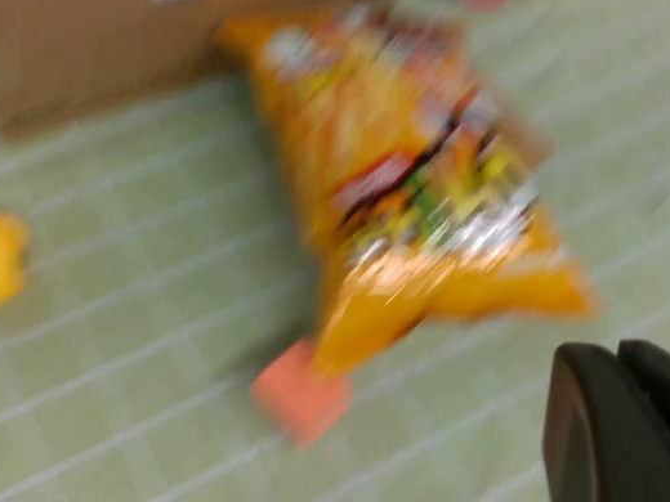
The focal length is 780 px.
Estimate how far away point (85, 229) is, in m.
0.484
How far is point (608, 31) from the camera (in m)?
0.604
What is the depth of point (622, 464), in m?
0.079
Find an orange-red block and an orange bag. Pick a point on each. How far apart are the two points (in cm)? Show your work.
Orange-red block: pixel (298, 391), depth ≈ 40.8 cm
Orange bag: pixel (415, 179), depth ≈ 41.6 cm
Difference in the image plane ≈ 12.8 cm
Depth difference = 41.6 - 40.8 = 0.8 cm
Straight-line distance = sqrt(difference in the image plane^2 + depth difference^2) = sqrt(12.8^2 + 0.8^2) = 12.8 cm
